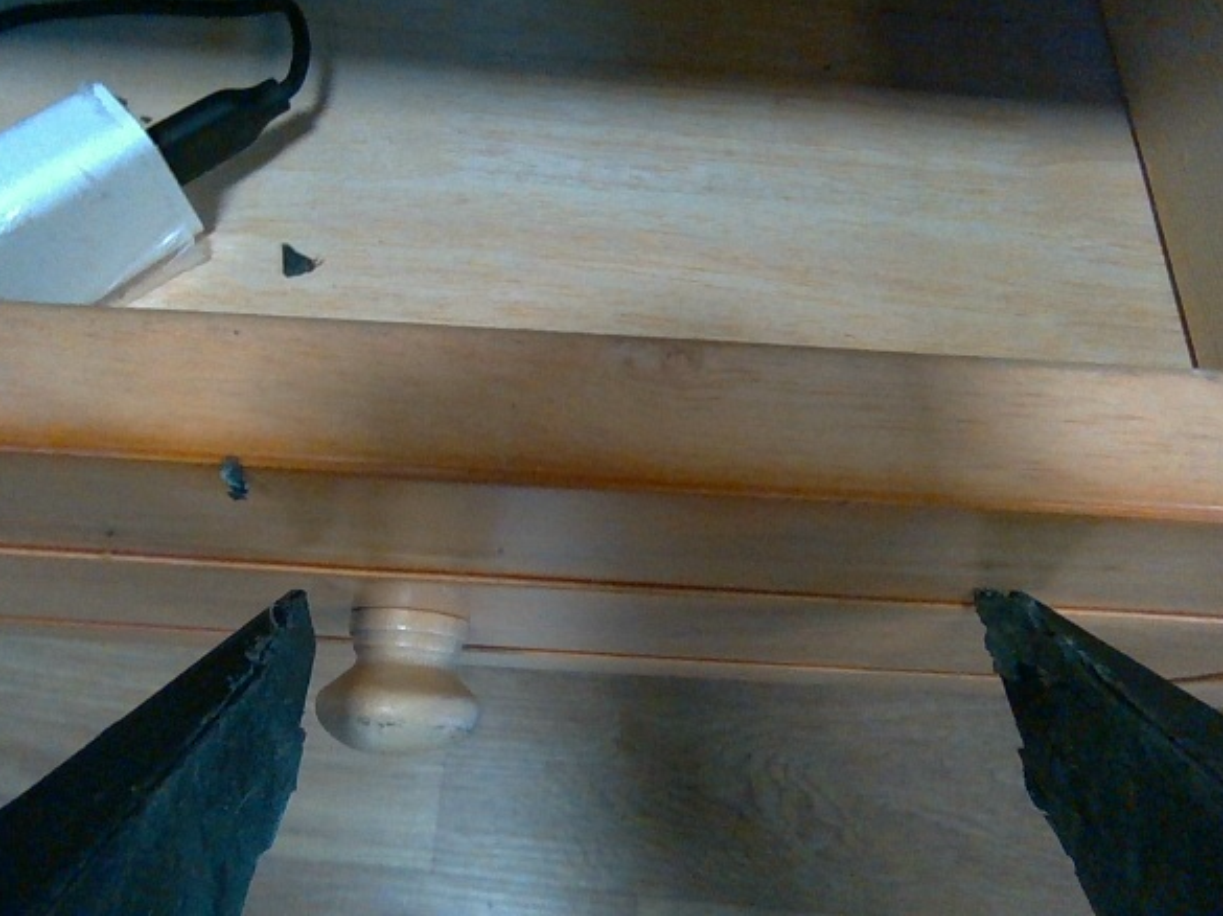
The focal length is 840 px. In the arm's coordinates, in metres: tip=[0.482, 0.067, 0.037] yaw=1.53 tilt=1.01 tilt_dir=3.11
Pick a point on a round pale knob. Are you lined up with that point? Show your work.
Round pale knob: pixel (400, 676)
Where the gripper would land if lowered vertically: (637, 610)
Error right in the image ≈ -0.031 m
Error up in the image ≈ -0.005 m
Image right, in the arm's axes = (cos(yaw), sin(yaw)) = (cos(1.53), sin(1.53)) = (0.041, 0.999)
Image up, in the arm's axes = (-sin(yaw), cos(yaw)) = (-0.999, 0.041)
Move = error right * image right + error up * image up = -0.031 * (0.041, 0.999) + (-0.005) * (-0.999, 0.041) = (0.004, -0.031) m
New position = tip + move = (0.482, 0.067) + (0.004, -0.031) = (0.486, 0.036) m
Distance to move = sqrt(0.004^2 + (-0.031)^2) = 0.031 m
Lined up (within 0.02 m)? 0.031 >= 0.02, so no
